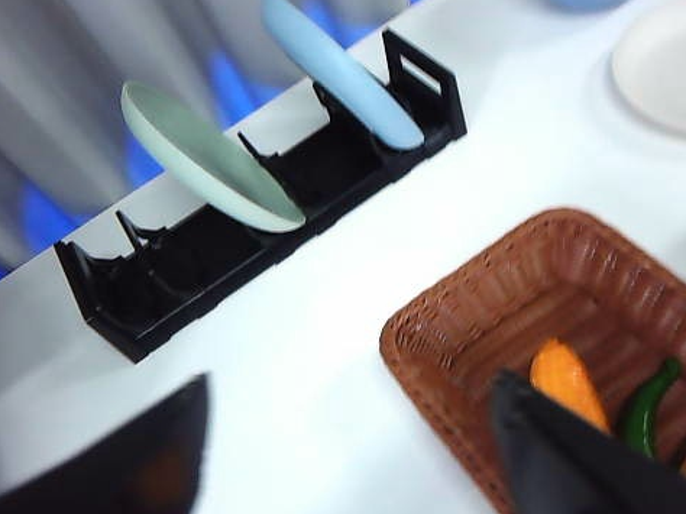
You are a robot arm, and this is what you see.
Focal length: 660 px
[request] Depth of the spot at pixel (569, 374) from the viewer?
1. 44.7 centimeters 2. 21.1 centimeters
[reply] 1
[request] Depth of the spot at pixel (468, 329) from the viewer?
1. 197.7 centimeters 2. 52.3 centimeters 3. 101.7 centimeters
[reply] 2
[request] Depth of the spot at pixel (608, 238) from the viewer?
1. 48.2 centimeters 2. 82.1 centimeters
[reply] 1
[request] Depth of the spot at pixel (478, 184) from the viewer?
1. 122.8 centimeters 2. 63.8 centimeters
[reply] 2
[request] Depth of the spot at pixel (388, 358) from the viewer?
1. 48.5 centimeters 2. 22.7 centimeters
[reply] 1
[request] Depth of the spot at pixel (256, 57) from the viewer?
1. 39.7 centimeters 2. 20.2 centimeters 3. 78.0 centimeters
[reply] 3
